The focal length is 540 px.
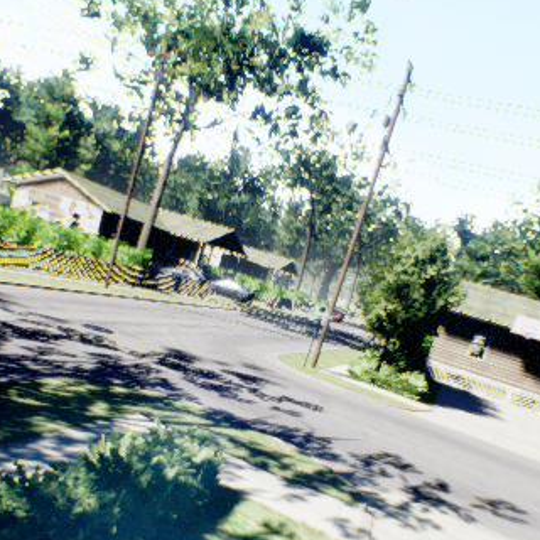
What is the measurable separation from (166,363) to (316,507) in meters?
7.95

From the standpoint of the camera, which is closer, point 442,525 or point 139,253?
point 442,525

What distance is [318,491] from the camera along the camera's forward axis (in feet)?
26.7

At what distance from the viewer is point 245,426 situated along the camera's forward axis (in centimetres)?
1057

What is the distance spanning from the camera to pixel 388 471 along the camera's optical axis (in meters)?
10.7

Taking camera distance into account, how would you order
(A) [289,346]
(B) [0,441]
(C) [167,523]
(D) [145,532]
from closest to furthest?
1. (D) [145,532]
2. (C) [167,523]
3. (B) [0,441]
4. (A) [289,346]

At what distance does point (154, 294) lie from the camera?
3229cm

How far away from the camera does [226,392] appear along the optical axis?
13.4 metres

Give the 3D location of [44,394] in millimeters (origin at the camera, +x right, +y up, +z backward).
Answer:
(-3852, -2145, -8875)

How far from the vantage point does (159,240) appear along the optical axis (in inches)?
2291

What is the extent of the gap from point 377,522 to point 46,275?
21.7 metres

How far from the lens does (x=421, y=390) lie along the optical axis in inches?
852

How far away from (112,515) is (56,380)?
5716 millimetres

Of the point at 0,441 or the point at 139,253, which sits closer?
the point at 0,441

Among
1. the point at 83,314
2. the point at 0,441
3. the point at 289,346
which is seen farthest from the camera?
the point at 289,346

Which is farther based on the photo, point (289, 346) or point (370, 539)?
point (289, 346)

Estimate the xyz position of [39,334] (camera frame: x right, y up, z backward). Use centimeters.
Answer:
(-586, -171, -1345)

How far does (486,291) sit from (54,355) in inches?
1264

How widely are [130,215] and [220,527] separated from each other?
47.9m

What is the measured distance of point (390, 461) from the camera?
1152 cm

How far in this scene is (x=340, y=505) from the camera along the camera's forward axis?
7841 millimetres

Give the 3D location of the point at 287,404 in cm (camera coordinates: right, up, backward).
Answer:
(48, -368, -1419)

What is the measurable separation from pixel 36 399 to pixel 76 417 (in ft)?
2.77
